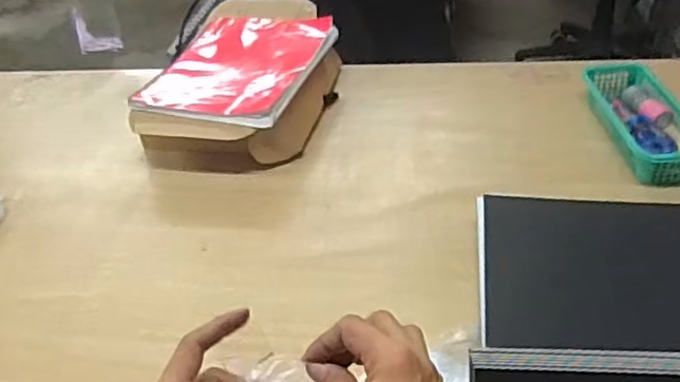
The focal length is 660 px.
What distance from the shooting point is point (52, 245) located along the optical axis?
0.790 metres

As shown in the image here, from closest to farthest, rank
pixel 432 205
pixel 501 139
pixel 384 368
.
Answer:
pixel 384 368, pixel 432 205, pixel 501 139

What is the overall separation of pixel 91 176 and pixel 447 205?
20.14 inches

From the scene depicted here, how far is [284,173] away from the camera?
89.1cm

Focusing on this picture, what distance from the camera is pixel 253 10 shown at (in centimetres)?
116.1

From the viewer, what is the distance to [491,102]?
0.989 m

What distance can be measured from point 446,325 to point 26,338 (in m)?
0.425

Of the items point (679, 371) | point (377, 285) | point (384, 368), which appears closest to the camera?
point (679, 371)

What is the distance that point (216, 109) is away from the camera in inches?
33.87

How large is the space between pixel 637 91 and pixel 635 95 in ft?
0.048

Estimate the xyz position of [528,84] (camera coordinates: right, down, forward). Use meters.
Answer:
(0.291, -0.166, 1.035)

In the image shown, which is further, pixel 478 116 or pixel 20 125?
pixel 20 125

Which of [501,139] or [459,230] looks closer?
[459,230]

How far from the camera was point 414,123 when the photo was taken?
0.966m

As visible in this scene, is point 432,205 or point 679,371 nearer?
point 679,371

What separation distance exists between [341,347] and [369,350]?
0.087 ft

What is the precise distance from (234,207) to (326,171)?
13.3 centimetres

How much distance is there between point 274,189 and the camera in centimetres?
86.3

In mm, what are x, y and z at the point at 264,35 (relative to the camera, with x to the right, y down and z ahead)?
(-129, -265, 1104)

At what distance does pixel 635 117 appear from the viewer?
858mm

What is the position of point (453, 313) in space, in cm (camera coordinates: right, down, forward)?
(10.9, 11.9, 64.9)

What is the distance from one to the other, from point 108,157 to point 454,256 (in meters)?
0.560

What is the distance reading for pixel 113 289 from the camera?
2.364 feet
